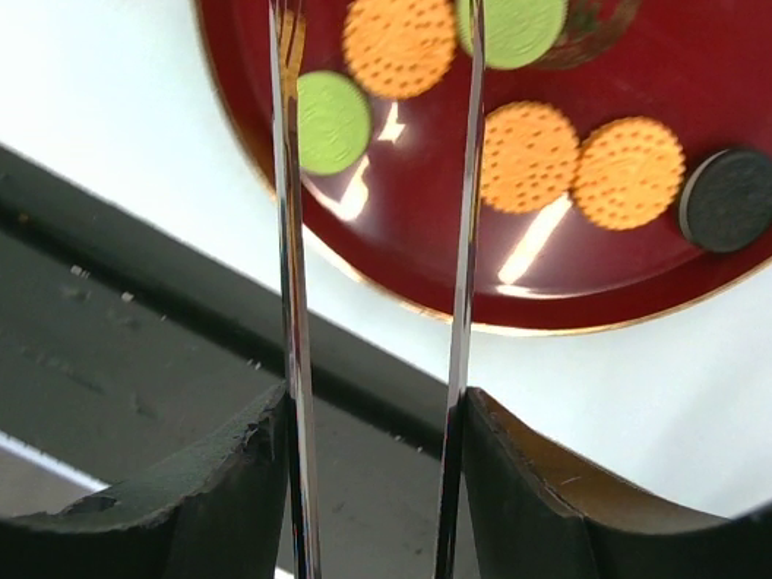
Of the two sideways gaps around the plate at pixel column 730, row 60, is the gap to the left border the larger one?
Yes.
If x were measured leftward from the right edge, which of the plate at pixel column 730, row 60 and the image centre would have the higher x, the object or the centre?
The centre.
